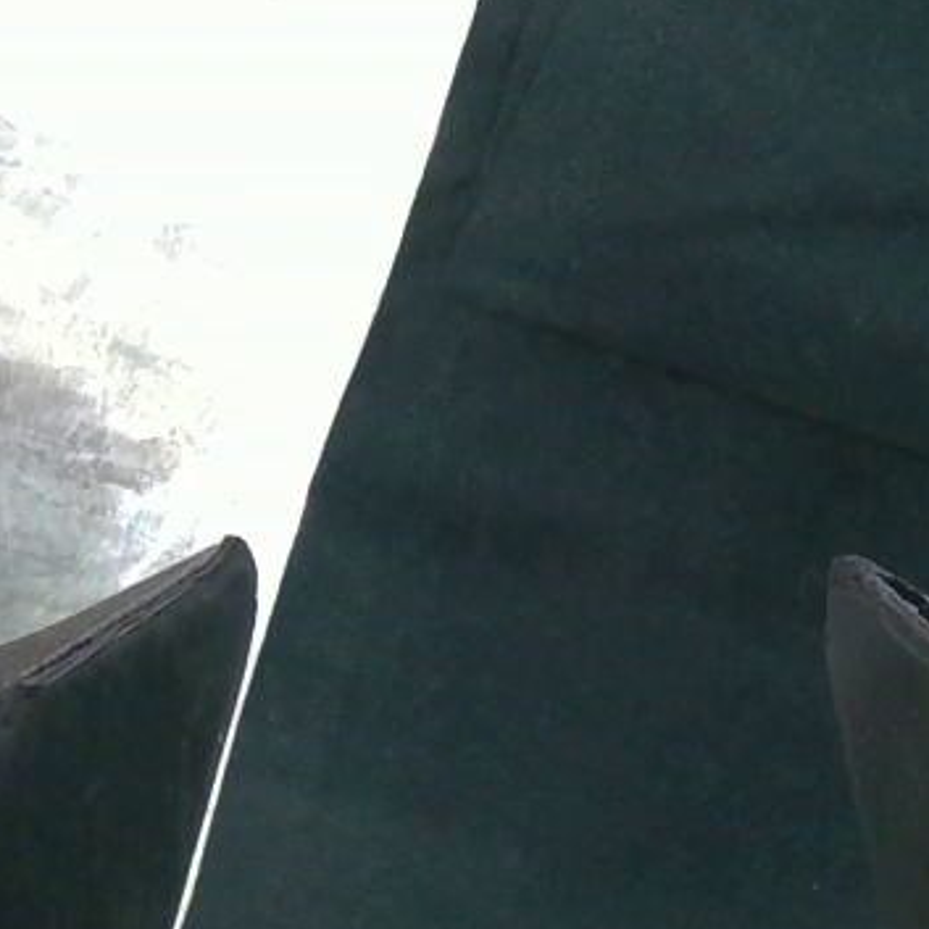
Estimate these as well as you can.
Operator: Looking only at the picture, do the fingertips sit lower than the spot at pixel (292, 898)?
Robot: no
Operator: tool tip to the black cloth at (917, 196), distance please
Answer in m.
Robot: about 0.128 m
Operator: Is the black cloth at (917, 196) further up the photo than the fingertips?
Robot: yes
